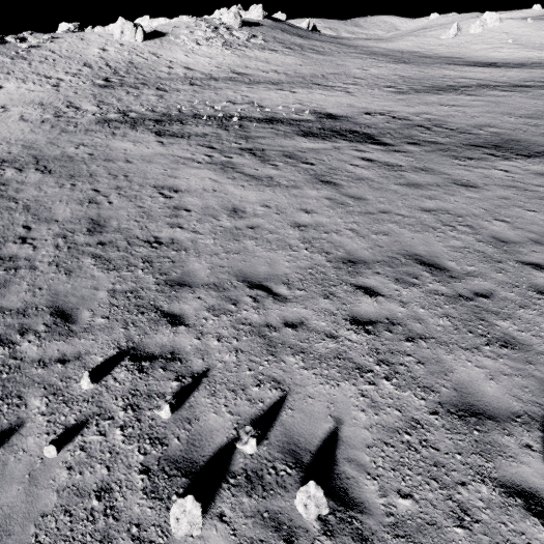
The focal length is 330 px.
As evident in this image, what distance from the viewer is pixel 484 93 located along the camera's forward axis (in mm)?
27328

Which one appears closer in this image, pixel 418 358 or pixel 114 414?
pixel 114 414

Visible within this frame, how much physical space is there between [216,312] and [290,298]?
159 centimetres

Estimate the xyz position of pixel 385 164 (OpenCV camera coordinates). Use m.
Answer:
(4.64, -4.40, 14.19)

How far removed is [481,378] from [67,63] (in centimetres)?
4598

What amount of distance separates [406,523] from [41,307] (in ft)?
24.0

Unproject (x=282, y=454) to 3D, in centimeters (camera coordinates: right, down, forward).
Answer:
(13, 244, 435)

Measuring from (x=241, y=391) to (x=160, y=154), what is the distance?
44.2 ft

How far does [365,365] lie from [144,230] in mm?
7058

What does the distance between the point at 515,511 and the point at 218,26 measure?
2579 inches

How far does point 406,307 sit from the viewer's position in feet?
22.5

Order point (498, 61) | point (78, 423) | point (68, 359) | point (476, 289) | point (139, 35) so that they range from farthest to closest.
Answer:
point (498, 61) > point (139, 35) > point (476, 289) > point (68, 359) > point (78, 423)

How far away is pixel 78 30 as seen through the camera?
44.5m

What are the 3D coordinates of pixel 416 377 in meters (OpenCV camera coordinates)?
(2.30, 1.71, 5.44)

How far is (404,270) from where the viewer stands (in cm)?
791

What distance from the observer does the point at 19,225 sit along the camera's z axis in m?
9.58

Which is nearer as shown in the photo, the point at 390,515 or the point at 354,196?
the point at 390,515

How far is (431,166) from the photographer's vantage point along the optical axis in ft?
45.7

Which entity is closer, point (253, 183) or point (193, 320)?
point (193, 320)

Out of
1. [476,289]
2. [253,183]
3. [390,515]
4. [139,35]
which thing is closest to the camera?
[390,515]

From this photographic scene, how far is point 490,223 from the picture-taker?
9879 mm

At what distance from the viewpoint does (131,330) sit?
618cm

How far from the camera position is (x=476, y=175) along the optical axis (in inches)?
512
